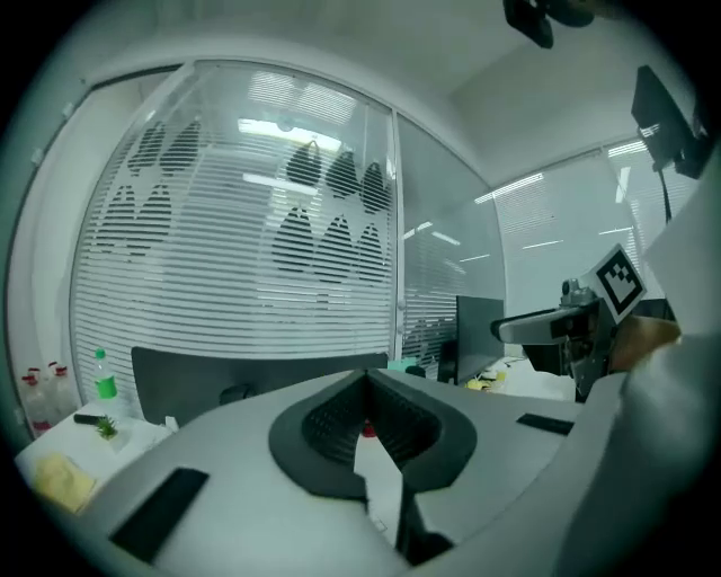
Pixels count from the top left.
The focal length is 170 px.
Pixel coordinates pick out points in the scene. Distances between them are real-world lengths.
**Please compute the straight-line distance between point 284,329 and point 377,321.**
Just about 33.3 cm.

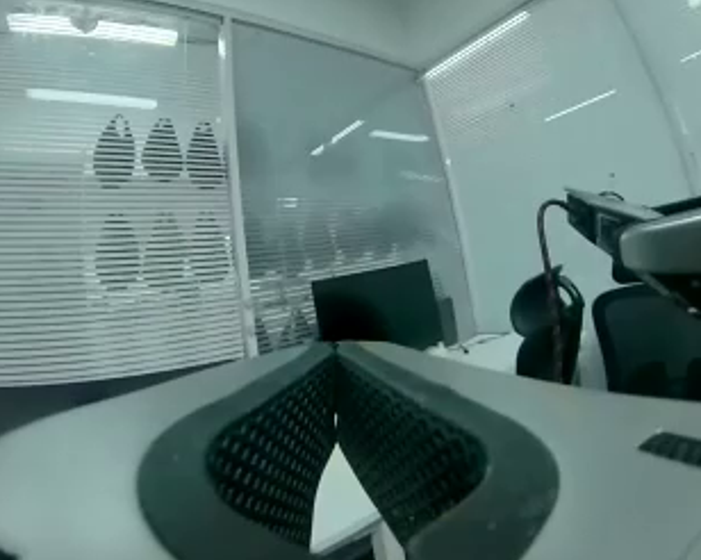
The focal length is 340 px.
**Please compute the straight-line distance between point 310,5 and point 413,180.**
Just about 107.4 cm.

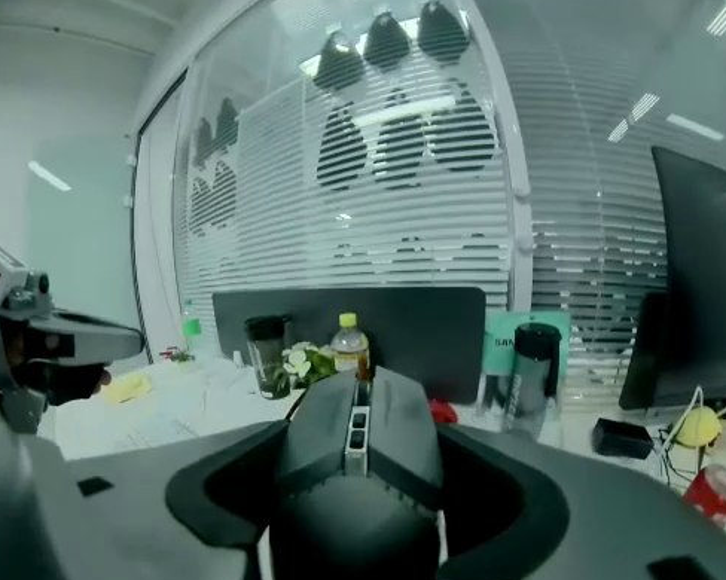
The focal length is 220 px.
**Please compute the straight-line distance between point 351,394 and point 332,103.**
Just about 71.9 cm.

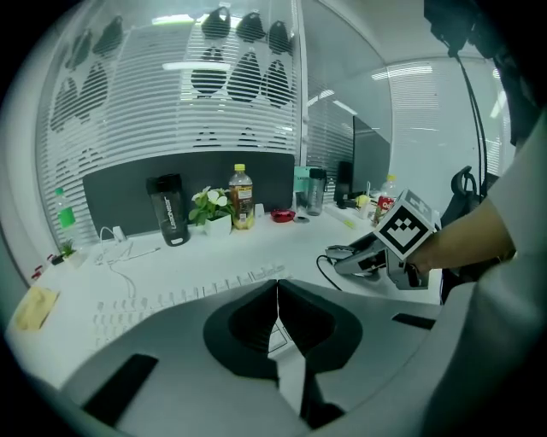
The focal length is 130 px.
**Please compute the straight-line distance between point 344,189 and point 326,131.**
Just about 34.0 cm.

